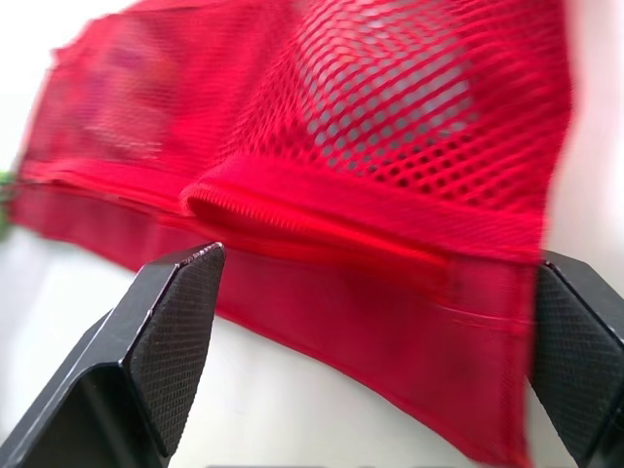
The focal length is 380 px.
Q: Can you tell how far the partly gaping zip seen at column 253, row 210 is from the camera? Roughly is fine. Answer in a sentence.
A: Along the camera's viewing axis, the partly gaping zip seen at column 253, row 210 is 100 millimetres out.
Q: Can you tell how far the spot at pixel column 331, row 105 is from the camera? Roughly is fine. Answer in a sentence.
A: Along the camera's viewing axis, the spot at pixel column 331, row 105 is 96 millimetres out.
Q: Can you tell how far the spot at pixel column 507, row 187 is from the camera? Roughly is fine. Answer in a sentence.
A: Along the camera's viewing axis, the spot at pixel column 507, row 187 is 81 millimetres out.
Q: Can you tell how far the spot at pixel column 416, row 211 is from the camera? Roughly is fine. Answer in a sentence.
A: Along the camera's viewing axis, the spot at pixel column 416, row 211 is 85 millimetres out.
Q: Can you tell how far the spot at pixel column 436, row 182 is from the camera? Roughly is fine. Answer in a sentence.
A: Along the camera's viewing axis, the spot at pixel column 436, row 182 is 86 millimetres out.
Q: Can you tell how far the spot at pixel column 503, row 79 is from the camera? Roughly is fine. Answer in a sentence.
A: Along the camera's viewing axis, the spot at pixel column 503, row 79 is 85 millimetres out.
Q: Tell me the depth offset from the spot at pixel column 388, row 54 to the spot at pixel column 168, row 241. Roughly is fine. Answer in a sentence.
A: Subtracting the depth of the spot at pixel column 388, row 54 from that of the spot at pixel column 168, row 241 gives 57 millimetres.
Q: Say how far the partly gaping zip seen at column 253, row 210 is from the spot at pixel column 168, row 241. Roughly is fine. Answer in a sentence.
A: The straight-line distance between the partly gaping zip seen at column 253, row 210 and the spot at pixel column 168, row 241 is 66 millimetres.
